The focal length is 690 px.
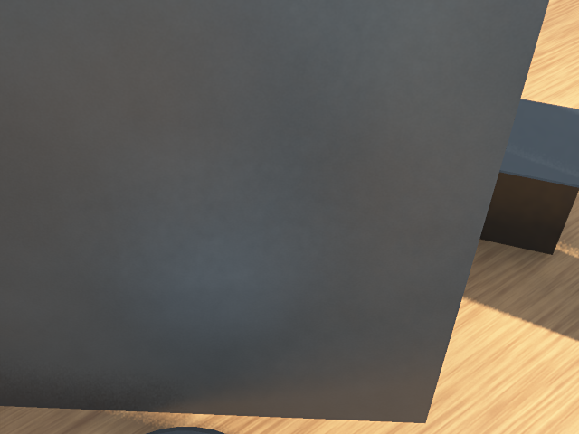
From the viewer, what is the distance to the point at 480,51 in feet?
0.591

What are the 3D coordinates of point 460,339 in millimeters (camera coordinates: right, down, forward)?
(86, 61, 346)

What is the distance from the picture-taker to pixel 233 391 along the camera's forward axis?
0.300 m

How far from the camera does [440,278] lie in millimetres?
243

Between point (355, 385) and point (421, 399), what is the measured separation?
0.030 meters

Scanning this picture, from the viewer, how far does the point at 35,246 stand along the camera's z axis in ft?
0.787

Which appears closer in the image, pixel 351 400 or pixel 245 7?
pixel 245 7

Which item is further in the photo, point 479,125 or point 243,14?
point 479,125

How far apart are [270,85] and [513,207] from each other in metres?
0.223

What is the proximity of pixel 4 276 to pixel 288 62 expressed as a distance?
0.453 ft

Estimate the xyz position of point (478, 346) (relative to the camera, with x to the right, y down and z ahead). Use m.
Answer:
(0.093, 0.064, 0.343)

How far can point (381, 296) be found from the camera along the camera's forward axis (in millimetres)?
251

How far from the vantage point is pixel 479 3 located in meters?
0.171

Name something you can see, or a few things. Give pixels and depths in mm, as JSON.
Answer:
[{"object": "box", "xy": [536, 178], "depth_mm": 355}]

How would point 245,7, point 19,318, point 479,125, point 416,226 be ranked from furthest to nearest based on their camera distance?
point 19,318 > point 416,226 > point 479,125 > point 245,7

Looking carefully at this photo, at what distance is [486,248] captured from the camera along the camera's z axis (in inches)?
15.38

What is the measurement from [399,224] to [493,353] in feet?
0.481

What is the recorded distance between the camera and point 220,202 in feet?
0.727
